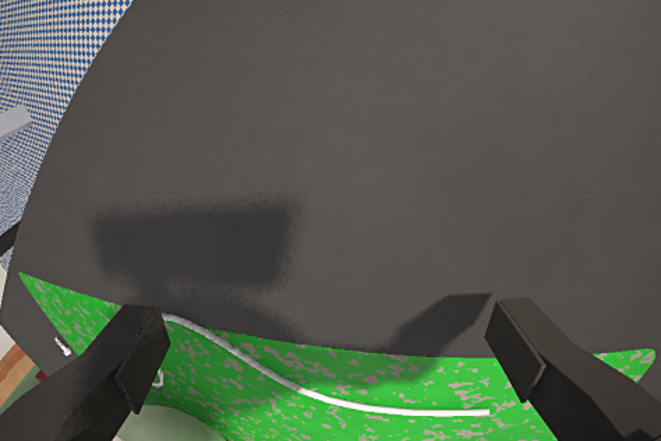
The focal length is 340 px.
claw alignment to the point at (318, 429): left 0.1 cm, down 13.4 cm
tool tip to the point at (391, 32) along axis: 1.1 cm
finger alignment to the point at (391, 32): right 1.3 cm, up 7.0 cm
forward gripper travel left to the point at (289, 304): 3.7 cm
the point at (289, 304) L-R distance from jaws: left 1.3 cm
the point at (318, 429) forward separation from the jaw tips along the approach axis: 5.6 cm
